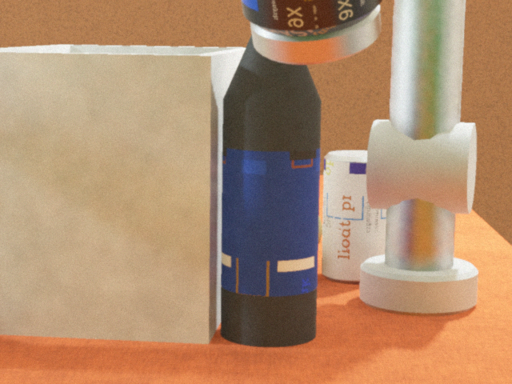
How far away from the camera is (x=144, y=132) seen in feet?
2.780

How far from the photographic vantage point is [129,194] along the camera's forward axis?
856 millimetres

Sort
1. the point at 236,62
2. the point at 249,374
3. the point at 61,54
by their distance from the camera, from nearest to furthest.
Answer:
the point at 249,374, the point at 61,54, the point at 236,62

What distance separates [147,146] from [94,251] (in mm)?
92

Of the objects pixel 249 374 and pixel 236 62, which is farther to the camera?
pixel 236 62

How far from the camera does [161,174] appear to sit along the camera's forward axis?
85.1 centimetres

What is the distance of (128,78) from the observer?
2.765 feet

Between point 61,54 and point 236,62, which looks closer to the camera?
point 61,54

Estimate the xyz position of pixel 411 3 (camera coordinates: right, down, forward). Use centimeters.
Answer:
(13.1, -15.9, 94.9)

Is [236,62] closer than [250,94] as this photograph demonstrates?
No

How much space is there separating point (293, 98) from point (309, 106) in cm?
1.5

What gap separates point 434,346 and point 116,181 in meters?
0.275

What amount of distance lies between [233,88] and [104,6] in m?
2.605

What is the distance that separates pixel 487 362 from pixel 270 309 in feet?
0.542

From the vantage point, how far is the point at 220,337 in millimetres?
885

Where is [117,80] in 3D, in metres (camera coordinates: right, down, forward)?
(-0.104, -0.084, 0.844)

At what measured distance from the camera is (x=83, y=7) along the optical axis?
3.378 metres

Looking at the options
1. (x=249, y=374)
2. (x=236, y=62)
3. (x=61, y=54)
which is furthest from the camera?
(x=236, y=62)

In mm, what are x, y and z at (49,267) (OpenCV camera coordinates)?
(-160, 58, 871)

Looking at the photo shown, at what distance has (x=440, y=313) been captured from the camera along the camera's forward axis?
37.59 inches

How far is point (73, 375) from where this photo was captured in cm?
78.4

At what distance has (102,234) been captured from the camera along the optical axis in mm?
862

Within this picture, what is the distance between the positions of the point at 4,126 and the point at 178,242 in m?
0.159
